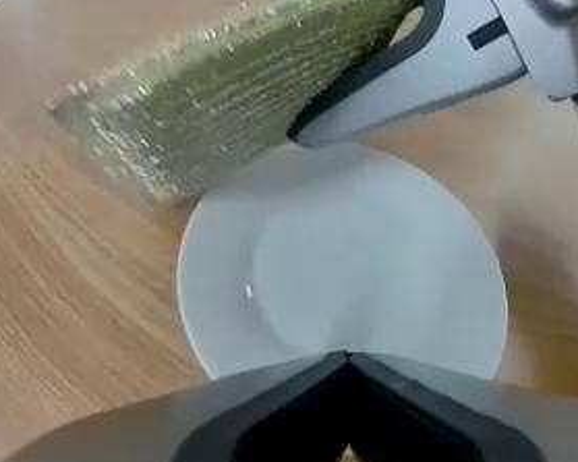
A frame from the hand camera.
- What distance is the spot at <313, 251> from the camera at?
(a) 33.2 centimetres
(b) 62.8 centimetres
(c) 17.5 centimetres
- c
- From where this photo was taken, how far away is the spot at <351, 280>?
(a) 26.9 centimetres
(b) 17.1 centimetres
- b
- hey which is further back, the spot at <386, 92> or the spot at <152, 1>
(a) the spot at <386, 92>
(b) the spot at <152, 1>
- b
- Give me the depth of the spot at <291, 324>.
(a) 9.1 centimetres
(b) 5.2 centimetres
(c) 15.8 centimetres
- c
- Between the spot at <402, 100> and the spot at <541, 318>, which is nearer the lens?
(a) the spot at <541, 318>
(b) the spot at <402, 100>
- b
